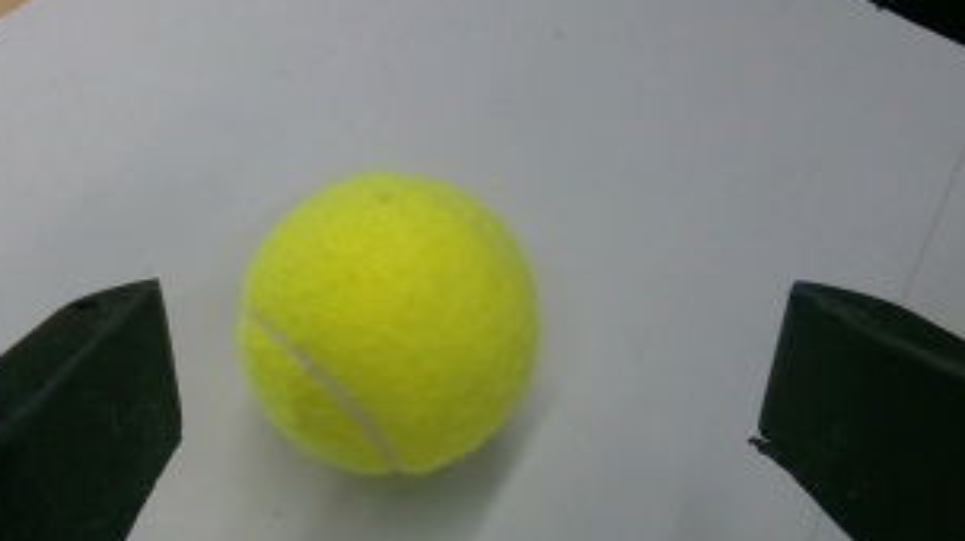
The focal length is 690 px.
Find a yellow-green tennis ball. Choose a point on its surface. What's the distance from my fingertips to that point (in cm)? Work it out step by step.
Where the fingertips would meet: pixel (456, 345), depth ≈ 10.8 cm
Yellow-green tennis ball: pixel (390, 316), depth ≈ 12.7 cm
Ahead = object depth − fingertip depth = 12.7 − 10.8 = 1.9 cm
Right of the fingertips ≈ -1.1 cm
Down from the fingertips ≈ -0.6 cm
Total distance = √(ahead² + right² + down²) = √(1.9² + (-1.1)² + (-0.6)²) = 2.3 cm
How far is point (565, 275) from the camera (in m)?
0.21
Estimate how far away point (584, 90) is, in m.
0.25
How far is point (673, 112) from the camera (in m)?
0.25
